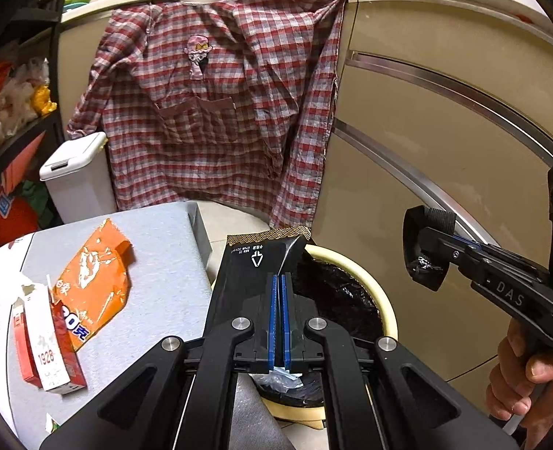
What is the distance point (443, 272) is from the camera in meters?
0.140

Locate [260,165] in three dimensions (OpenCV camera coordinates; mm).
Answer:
(-53, -197, 731)

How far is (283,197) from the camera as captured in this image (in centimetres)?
66.9

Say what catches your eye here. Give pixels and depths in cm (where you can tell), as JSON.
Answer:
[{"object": "cream trash bin", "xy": [383, 299], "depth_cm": 31.5}, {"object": "grey table", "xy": [162, 248], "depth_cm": 29.7}, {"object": "white lidded bin", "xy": [76, 175]}, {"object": "flat black packet", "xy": [256, 266], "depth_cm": 13.9}, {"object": "orange pouch", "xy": [93, 277], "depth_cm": 21.3}, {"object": "red-and-white carton", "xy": [49, 339]}]

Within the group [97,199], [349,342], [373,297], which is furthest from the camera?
[97,199]

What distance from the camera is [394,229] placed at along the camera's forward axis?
384 millimetres

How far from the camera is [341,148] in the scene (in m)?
0.479

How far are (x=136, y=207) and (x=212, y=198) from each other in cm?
31.4

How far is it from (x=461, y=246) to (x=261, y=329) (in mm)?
144

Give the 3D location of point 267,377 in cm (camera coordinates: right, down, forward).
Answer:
(-2.0, 32.3, 39.8)

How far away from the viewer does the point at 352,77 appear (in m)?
0.391

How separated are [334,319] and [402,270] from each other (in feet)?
0.530

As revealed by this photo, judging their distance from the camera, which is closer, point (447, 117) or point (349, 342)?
point (349, 342)

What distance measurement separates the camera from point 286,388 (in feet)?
1.267

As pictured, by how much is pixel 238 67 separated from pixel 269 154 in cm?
26.5

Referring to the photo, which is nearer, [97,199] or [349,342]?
[349,342]

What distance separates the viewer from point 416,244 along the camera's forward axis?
0.527 feet

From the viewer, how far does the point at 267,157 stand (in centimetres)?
62.8
